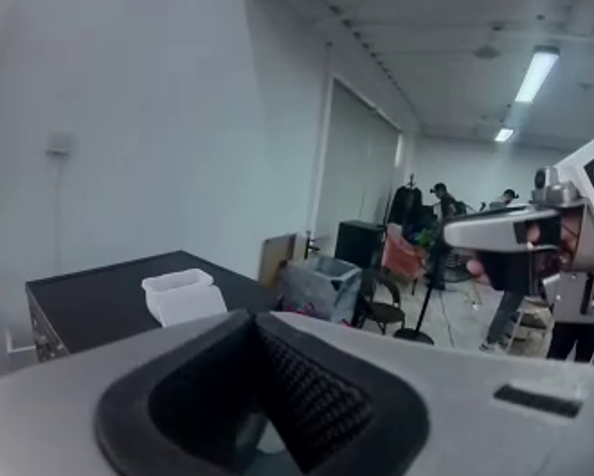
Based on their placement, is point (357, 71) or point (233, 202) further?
point (357, 71)

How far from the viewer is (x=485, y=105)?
145.24 inches

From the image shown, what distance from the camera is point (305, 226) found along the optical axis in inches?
100.04

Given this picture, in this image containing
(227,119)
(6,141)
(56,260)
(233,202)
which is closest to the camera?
(6,141)

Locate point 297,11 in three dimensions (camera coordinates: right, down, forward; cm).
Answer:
(7.0, -170.5, 166.0)

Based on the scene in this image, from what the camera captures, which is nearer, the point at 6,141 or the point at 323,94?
the point at 6,141

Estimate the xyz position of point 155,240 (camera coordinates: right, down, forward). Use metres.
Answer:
(-0.712, 0.033, 1.285)

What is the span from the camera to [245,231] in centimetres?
185.6

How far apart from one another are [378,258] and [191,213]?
2.262m

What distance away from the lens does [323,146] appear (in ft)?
7.900

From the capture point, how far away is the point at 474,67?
2.541 metres

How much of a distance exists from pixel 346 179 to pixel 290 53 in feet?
6.472

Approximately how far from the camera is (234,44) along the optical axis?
1.311 meters

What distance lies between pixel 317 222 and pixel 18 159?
8.987 ft

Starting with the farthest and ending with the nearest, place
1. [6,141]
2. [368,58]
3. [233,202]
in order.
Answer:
[368,58] > [233,202] > [6,141]

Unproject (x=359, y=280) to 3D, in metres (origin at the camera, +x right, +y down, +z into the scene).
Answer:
(0.530, 0.365, 2.392)

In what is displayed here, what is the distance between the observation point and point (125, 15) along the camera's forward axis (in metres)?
0.778

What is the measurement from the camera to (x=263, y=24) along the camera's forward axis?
1437 millimetres

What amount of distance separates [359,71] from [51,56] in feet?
10.032

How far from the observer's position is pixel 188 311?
1.990ft

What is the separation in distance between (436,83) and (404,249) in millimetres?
2438

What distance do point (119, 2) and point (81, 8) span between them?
0.176 metres

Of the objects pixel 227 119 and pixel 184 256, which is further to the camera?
pixel 227 119
